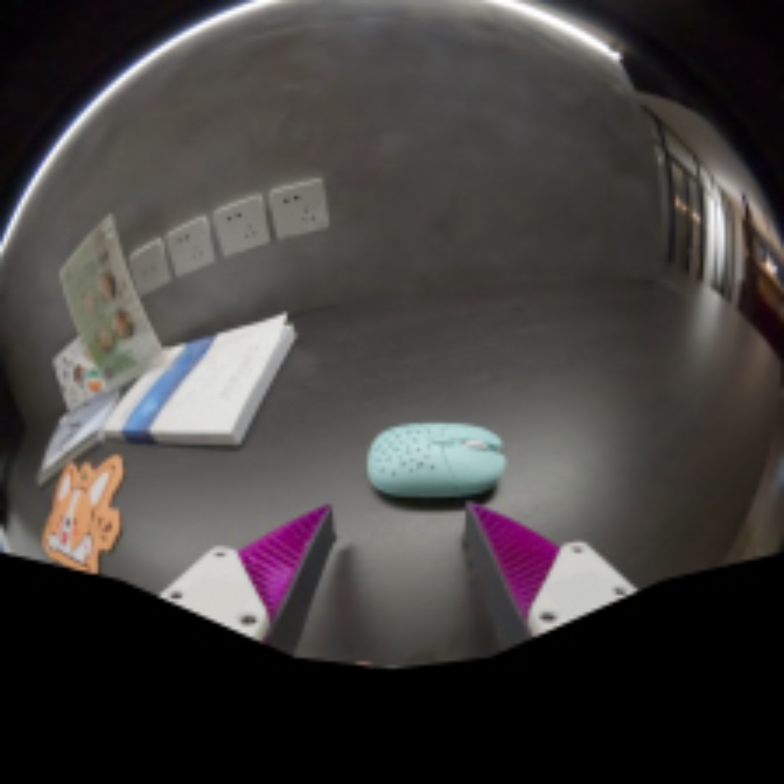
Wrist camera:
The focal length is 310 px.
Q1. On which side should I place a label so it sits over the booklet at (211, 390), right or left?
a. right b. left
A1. b

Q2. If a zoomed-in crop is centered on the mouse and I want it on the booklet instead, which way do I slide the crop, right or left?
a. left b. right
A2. a

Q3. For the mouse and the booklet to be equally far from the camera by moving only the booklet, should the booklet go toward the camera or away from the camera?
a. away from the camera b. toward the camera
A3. b

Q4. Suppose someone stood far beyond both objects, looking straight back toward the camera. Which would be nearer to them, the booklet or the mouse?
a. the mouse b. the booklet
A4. b

